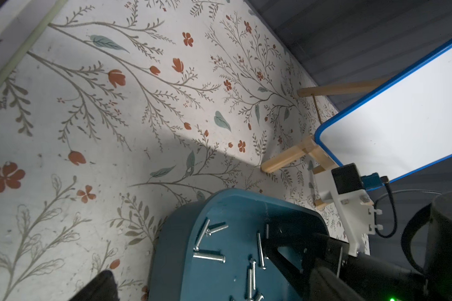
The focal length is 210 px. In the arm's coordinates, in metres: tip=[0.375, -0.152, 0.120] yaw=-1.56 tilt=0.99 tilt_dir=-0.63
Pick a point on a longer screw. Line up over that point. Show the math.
Longer screw: at (259, 295)
Going straight down, the gripper lands at: (126, 255)
Error right in the image: about 0.163 m
Error up in the image: about -0.058 m
Image right, in the arm's axes = (cos(yaw), sin(yaw)) = (cos(-1.56), sin(-1.56)) = (0.011, -1.000)
Image up, in the arm's axes = (-sin(yaw), cos(yaw)) = (1.000, 0.011)
Move = error right * image right + error up * image up = 0.163 * (0.011, -1.000) + (-0.058) * (1.000, 0.011) = (-0.056, -0.164) m
Goal = tip + move = (0.375, -0.152) + (-0.056, -0.164) = (0.319, -0.316) m
Distance to move = sqrt((-0.056)^2 + (-0.164)^2) = 0.173 m
Already lined up (within 0.02 m)? 0.173 >= 0.02, so no
